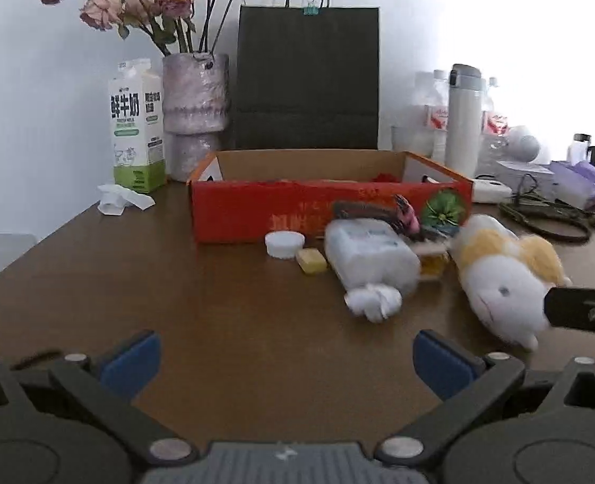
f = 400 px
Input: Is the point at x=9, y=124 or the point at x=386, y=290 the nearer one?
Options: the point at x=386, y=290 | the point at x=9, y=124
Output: the point at x=386, y=290
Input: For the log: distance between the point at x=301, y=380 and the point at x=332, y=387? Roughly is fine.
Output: 2 centimeters
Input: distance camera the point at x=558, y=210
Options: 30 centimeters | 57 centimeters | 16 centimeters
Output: 57 centimeters
